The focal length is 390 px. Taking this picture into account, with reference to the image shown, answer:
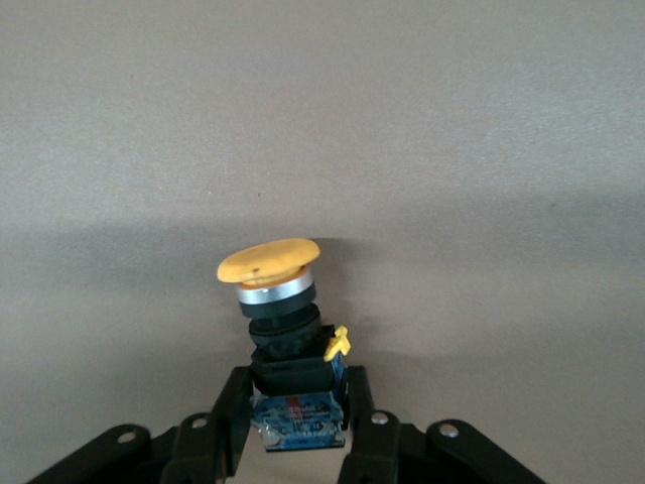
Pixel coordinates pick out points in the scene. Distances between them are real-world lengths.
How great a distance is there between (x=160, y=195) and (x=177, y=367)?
3.20 inches

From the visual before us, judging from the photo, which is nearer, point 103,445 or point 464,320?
point 103,445

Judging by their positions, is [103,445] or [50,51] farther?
[50,51]

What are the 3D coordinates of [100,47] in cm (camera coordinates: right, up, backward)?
(-9.9, 8.6, -17.0)

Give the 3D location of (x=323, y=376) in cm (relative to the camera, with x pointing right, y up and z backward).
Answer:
(-0.1, -4.7, -13.8)

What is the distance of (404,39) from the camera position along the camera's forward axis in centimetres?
15.9

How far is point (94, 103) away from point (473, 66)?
0.165m

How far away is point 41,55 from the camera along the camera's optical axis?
17.2 centimetres

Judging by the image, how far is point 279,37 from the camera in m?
0.163

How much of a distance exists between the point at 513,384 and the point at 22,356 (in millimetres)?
234

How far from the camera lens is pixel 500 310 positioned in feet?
0.552

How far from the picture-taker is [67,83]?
173 mm

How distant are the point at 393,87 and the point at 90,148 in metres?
0.137

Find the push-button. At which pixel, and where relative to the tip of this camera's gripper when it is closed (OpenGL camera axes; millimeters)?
(285,333), offset (-3, 28, 25)

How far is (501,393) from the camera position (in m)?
0.172

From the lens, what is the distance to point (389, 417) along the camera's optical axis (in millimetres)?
116

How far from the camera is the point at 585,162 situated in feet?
0.520

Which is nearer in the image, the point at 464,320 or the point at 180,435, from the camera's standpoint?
the point at 180,435
